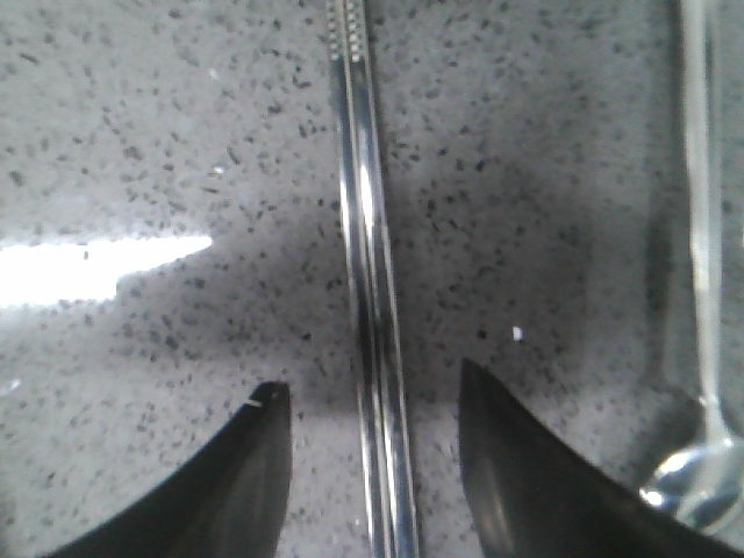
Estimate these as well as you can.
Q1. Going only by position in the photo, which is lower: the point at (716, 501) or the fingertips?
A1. The point at (716, 501).

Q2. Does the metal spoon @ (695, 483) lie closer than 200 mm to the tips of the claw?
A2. Yep.

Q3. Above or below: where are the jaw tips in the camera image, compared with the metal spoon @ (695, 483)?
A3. Above.

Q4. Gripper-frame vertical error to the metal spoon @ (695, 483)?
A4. Down: 43 mm.

